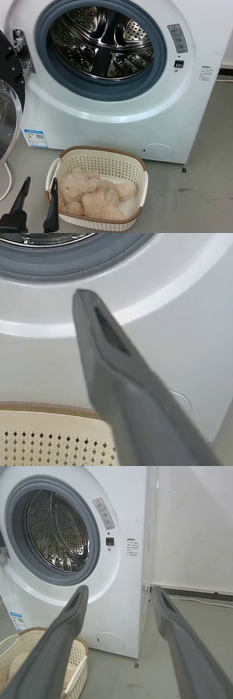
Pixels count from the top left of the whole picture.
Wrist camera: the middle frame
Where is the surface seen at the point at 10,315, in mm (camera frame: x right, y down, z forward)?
(-146, -45, 541)

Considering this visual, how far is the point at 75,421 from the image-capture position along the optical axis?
58.0 cm

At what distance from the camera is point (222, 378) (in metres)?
0.649

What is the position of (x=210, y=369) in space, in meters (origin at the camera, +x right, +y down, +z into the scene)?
(0.128, 0.026, 0.633)

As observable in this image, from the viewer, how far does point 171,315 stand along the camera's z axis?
22.05 inches

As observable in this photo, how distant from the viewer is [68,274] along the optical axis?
52.1 centimetres

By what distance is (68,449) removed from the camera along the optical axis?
1.986 ft

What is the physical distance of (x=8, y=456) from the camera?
1.955ft

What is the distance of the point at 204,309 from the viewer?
1.845ft

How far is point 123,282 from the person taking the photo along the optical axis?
0.539 m

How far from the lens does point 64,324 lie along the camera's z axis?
56.3 cm

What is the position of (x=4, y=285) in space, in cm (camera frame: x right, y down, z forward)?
(-14.9, -8.3, 51.5)
